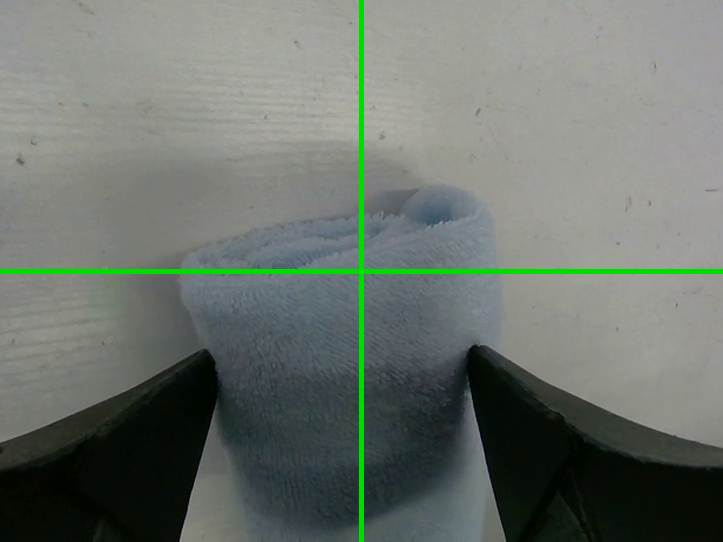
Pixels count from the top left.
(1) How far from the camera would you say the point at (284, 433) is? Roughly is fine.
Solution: Its depth is about 13 centimeters.
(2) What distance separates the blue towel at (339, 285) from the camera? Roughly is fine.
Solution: I'd estimate 13 centimeters.
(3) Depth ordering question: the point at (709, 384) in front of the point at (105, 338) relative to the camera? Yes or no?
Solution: no
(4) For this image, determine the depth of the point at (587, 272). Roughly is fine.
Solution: 23 centimeters, roughly.
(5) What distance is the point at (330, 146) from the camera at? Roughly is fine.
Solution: Depth: 17 centimeters.
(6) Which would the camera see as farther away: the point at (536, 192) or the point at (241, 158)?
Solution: The point at (536, 192), it's more distant.
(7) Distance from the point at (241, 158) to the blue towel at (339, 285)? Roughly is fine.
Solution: My estimate is 7 centimeters.
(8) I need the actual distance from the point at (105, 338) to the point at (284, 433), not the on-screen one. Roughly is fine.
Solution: Roughly 7 centimeters.
